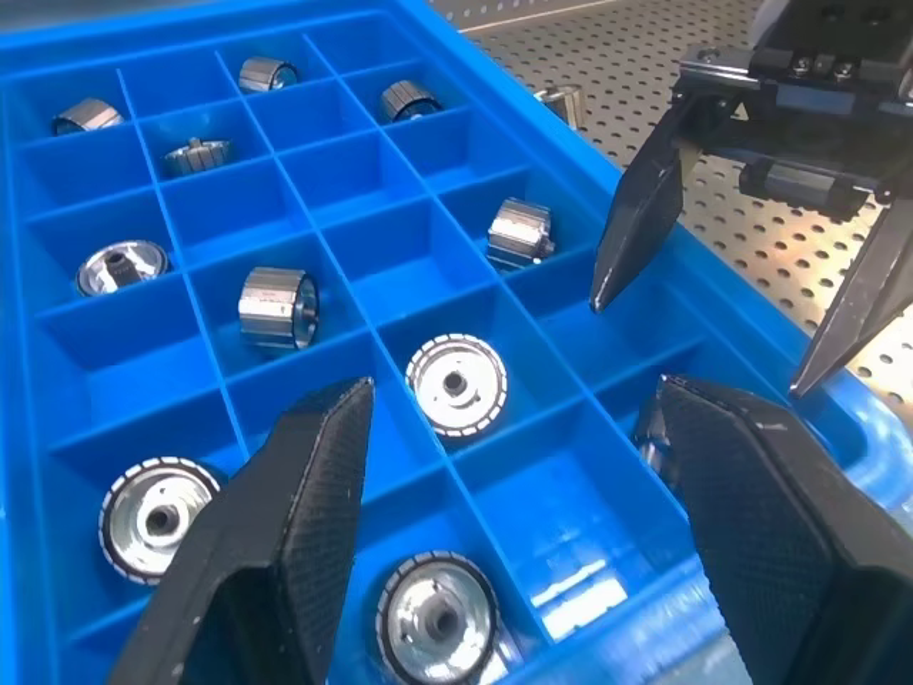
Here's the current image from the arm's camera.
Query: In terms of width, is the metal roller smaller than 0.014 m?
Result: no
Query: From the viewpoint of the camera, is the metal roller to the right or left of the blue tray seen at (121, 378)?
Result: right
